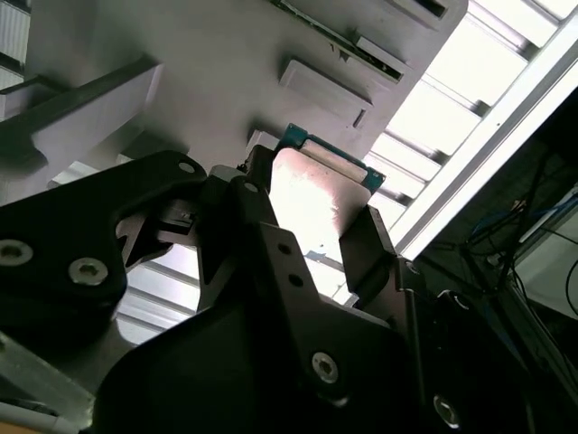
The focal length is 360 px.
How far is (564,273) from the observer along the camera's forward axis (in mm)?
1207

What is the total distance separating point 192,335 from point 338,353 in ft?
0.092

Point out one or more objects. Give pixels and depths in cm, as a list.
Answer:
- grey parts holder [181,54]: 21.3 cm
- cpu [316,185]: 14.6 cm

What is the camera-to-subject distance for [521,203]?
3.942 feet

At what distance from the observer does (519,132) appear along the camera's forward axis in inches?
9.37

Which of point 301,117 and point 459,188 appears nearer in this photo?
point 301,117

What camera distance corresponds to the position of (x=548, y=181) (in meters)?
1.151

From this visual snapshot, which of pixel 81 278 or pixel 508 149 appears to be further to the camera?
pixel 508 149

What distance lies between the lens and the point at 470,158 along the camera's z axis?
0.822 ft

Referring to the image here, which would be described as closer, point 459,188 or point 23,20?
point 23,20

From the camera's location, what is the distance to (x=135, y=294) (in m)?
0.335

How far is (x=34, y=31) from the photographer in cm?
21.0

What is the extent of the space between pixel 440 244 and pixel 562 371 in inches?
18.47

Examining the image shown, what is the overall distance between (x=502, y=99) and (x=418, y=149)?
5.9 cm

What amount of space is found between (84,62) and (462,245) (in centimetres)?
121.6

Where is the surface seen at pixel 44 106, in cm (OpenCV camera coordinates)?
(-9.1, -4.0, 13.3)

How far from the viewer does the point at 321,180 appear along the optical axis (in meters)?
0.145

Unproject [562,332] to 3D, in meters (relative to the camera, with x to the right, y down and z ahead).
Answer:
(1.147, 0.493, 1.478)
